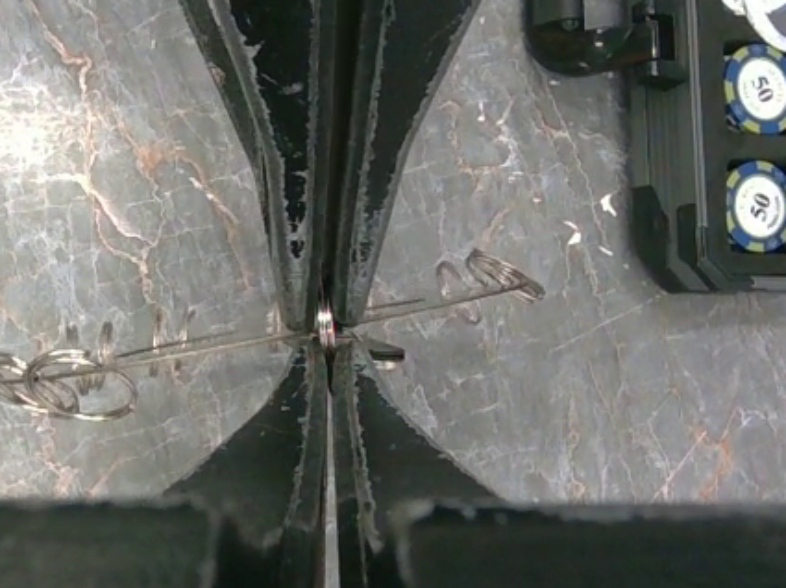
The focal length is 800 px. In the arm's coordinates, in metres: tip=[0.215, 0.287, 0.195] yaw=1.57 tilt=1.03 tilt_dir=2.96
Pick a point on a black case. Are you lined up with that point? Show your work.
Black case: pixel (674, 45)
Going straight down, the gripper lands at: (204, 354)
Error right in the picture ≈ 0.189 m
Error up in the picture ≈ 0.130 m
Picture right, in the arm's axes = (cos(yaw), sin(yaw)) = (cos(1.57), sin(1.57)) = (0.001, 1.000)
Picture up, in the arm's axes = (-sin(yaw), cos(yaw)) = (-1.000, 0.001)
Move = error right * picture right + error up * picture up = 0.189 * (0.001, 1.000) + 0.130 * (-1.000, 0.001) = (-0.130, 0.189) m
Target = tip + move = (0.215, 0.287) + (-0.130, 0.189) = (0.085, 0.476) m
Length of the move = sqrt((-0.130)^2 + 0.189^2) = 0.229 m
Lined up (within 0.02 m)? 0.229 >= 0.02, so no
